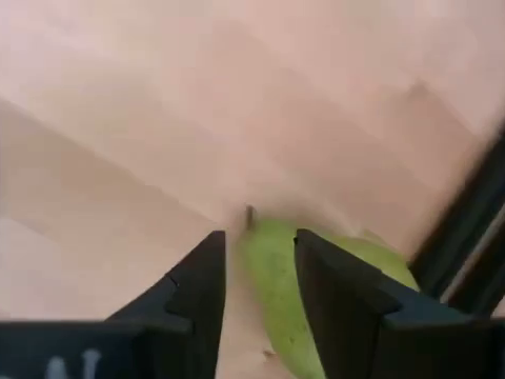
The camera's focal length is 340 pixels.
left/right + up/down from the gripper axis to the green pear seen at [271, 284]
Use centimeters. 1.3 cm to the right and 5.6 cm down.
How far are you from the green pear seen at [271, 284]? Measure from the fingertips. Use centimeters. 8.0 cm.
